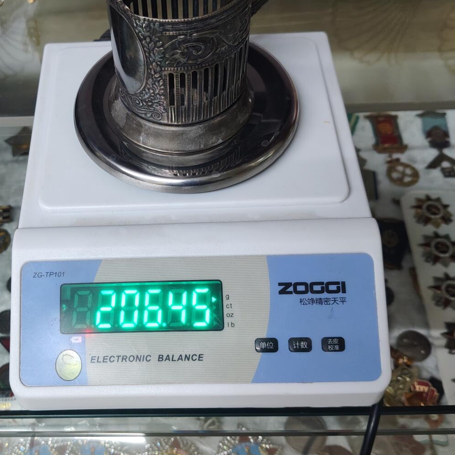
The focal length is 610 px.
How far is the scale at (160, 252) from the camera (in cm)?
35.8
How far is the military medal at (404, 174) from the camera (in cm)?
72.4
